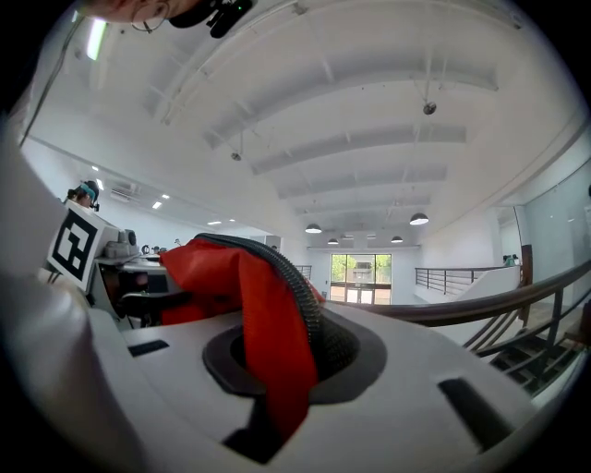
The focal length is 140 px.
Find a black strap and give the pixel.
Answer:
(310, 309)

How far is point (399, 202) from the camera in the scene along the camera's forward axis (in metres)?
4.469

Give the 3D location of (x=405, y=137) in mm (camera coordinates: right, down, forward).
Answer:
(2351, -2058, 2209)

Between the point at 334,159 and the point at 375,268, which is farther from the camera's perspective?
the point at 375,268

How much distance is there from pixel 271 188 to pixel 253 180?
88.3 centimetres

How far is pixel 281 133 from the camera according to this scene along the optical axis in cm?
268.3

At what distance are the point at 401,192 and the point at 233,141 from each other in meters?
5.180

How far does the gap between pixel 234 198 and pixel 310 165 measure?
2342 millimetres

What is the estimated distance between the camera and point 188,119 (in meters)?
1.912

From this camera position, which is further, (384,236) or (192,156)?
(384,236)

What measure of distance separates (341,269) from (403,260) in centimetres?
346.8

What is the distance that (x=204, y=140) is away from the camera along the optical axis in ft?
8.443

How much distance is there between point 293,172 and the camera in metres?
4.079

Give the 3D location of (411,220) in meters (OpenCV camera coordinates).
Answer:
(3.057, -0.319, 3.122)

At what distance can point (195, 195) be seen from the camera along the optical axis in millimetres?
2693

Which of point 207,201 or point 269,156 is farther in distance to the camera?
point 269,156

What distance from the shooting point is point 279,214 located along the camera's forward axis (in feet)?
17.884

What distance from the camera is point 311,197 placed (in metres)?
5.198
